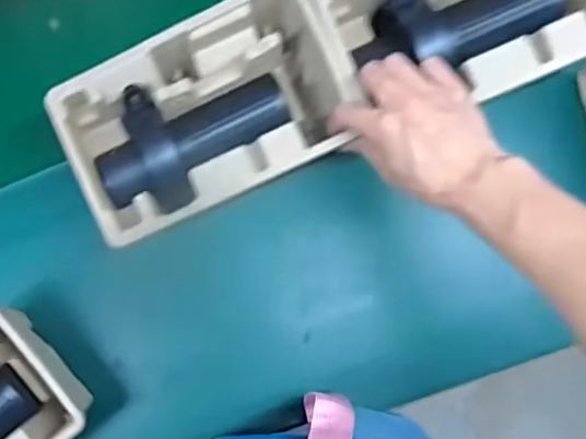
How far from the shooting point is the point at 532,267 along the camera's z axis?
0.424 metres

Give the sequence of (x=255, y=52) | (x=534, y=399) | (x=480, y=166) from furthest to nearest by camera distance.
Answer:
1. (x=534, y=399)
2. (x=255, y=52)
3. (x=480, y=166)

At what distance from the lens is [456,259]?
0.640 meters

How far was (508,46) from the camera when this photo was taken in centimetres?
55.3

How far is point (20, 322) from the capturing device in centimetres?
55.9

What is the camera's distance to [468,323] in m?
0.633

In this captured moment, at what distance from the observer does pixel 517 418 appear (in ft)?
4.293

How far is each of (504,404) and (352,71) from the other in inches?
39.86

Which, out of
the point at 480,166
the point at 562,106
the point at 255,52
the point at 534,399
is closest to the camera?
the point at 480,166

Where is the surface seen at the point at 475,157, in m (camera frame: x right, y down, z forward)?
(0.118, -0.037, 0.476)

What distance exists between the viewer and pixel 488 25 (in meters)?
0.562

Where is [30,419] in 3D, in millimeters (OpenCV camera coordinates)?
(-236, 180, 501)

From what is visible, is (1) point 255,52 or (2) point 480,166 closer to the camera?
(2) point 480,166

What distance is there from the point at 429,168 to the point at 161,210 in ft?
0.692

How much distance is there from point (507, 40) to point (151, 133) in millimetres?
285

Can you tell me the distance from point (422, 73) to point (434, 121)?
0.045 meters

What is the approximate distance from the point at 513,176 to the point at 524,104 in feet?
0.797

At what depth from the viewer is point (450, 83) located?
1.682 feet

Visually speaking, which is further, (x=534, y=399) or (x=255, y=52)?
(x=534, y=399)

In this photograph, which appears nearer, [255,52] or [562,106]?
[255,52]

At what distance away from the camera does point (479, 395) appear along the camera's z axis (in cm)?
136.9

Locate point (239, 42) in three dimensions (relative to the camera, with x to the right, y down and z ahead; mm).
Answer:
(-52, -147, 561)

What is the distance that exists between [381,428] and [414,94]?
26.9 centimetres
